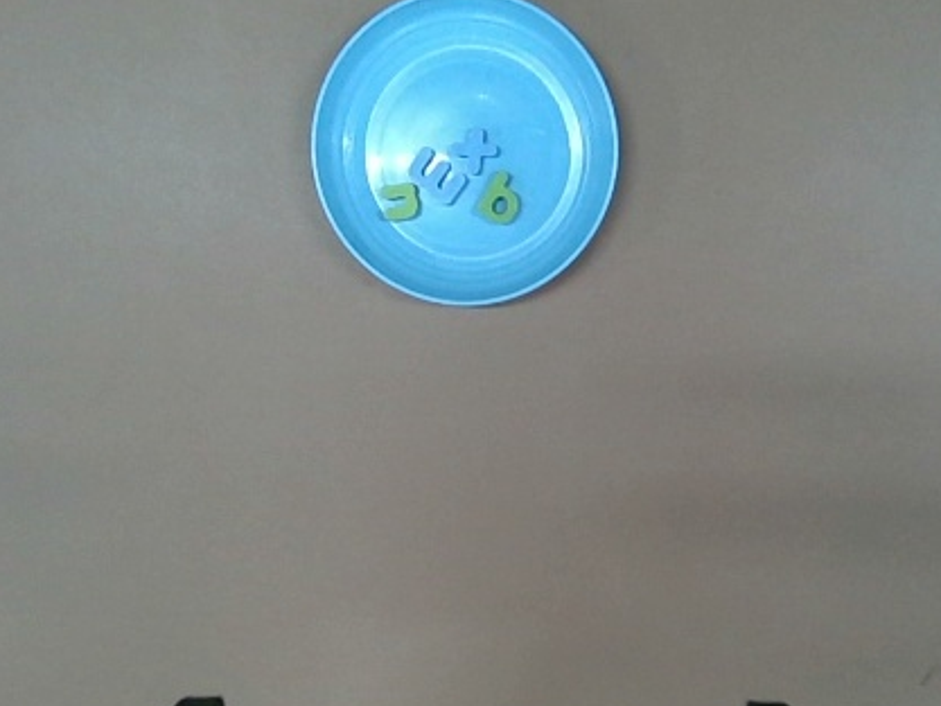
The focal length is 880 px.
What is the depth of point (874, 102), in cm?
58.2
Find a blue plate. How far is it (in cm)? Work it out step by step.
Position in the image: (465, 122)
Endpoints: (312, 147), (617, 147)
Size in pixels = 617 - 312 = 305 px
True size ~ 19.9 cm
Distance from the camera = focal length * true size / size in pixels = 880 * 19.9 / 305 = 57.4 cm
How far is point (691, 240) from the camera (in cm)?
60.0
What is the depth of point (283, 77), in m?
0.581
